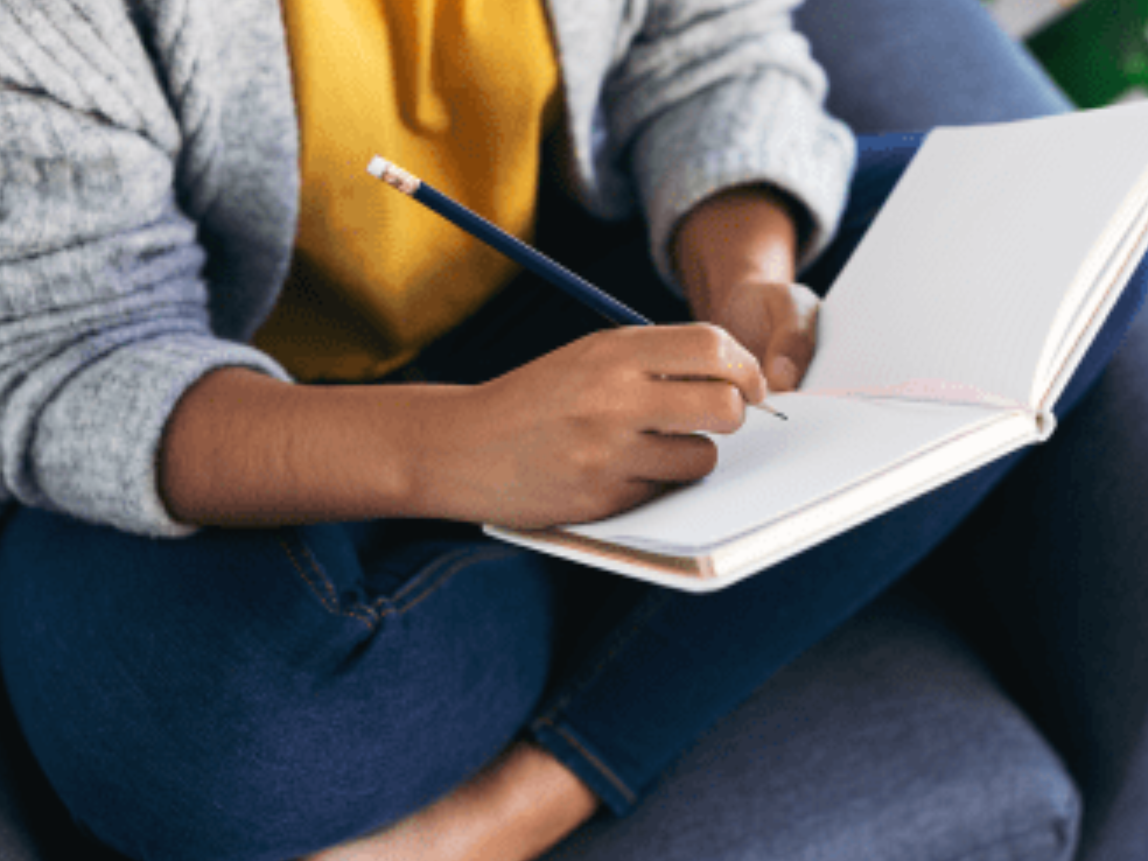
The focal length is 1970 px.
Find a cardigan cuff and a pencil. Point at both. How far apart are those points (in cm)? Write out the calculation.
Cardigan cuff: pixel (120, 432), depth ≈ 73.0 cm
Pencil: pixel (516, 250), depth ≈ 69.0 cm
Gap in the image plane ≈ 16.4 cm
Depth gap = 73.0 - 69.0 = 4.0 cm
Total distance = √(gap in the image plane² + depth gap²) = √(16.4² + 4.0²) = 16.9 cm
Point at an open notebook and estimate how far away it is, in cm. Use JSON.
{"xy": [925, 341], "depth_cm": 71.3}
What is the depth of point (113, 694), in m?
0.743
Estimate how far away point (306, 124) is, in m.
0.811
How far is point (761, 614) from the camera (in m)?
0.834
